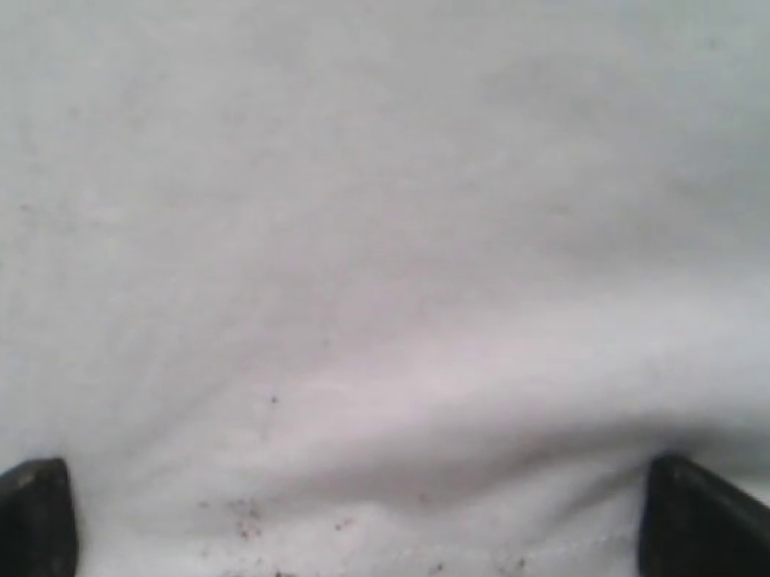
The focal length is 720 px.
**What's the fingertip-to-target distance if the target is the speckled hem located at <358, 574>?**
0.010 m.

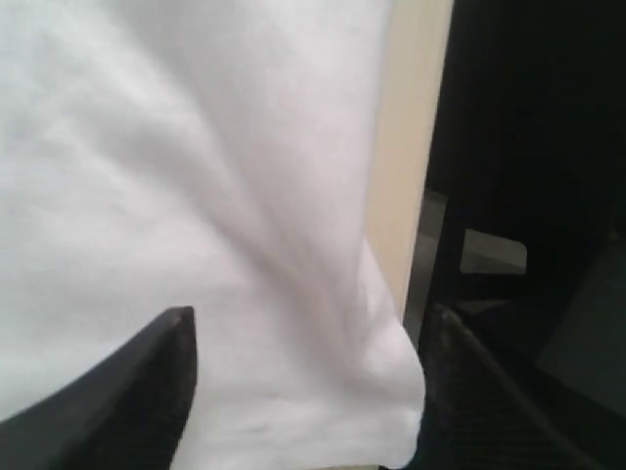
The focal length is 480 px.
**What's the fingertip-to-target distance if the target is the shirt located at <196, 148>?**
0.059 m.

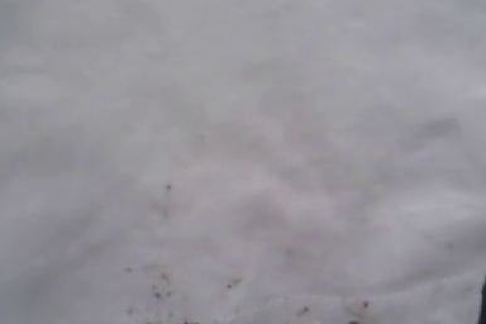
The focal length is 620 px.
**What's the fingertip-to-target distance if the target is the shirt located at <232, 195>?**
0.029 m.

